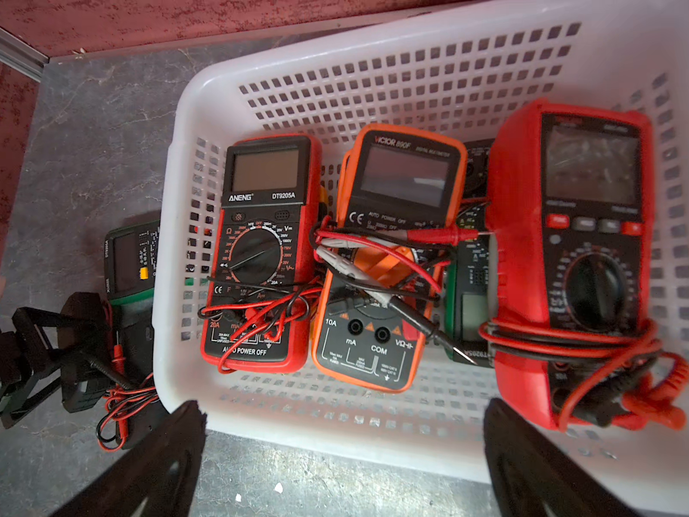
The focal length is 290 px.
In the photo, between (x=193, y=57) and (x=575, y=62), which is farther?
(x=193, y=57)

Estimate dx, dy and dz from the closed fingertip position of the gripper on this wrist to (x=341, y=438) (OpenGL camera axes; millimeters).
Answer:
(-1, -55, -86)

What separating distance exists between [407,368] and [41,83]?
68.8 cm

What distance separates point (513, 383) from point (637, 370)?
5.5 cm

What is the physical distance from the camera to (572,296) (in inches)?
6.33

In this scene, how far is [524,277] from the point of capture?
0.17 metres

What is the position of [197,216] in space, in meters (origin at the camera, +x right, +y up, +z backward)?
(-0.130, 0.035, -0.251)

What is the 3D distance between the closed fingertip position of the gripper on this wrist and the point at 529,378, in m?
0.12

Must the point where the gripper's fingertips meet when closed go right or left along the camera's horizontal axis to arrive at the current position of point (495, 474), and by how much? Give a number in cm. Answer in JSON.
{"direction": "right", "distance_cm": 4.7}

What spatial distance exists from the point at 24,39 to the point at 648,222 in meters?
0.82

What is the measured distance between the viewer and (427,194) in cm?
19.9

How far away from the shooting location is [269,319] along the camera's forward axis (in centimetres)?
21.3

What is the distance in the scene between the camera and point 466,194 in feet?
0.77

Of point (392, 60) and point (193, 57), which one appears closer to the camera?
point (392, 60)

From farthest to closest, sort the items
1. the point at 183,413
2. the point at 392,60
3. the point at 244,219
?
the point at 244,219 → the point at 392,60 → the point at 183,413

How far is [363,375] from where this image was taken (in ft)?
0.66

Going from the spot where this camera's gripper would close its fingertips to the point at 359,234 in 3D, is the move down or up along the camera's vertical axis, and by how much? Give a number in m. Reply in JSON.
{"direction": "up", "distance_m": 0.064}

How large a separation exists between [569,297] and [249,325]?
18.8 centimetres

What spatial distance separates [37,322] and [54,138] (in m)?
0.32

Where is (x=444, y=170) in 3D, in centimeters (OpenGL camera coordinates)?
(6.8, 5.6, -20.0)

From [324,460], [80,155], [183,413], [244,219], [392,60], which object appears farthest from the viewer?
[80,155]

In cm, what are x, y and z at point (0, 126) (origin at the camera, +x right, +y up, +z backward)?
(-57.9, 20.6, -46.9)

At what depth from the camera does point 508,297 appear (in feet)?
0.58

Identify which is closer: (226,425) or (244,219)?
(226,425)

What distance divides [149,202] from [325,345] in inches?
12.76

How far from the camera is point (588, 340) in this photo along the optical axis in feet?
0.49

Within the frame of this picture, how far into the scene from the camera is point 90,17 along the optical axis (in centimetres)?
40.0
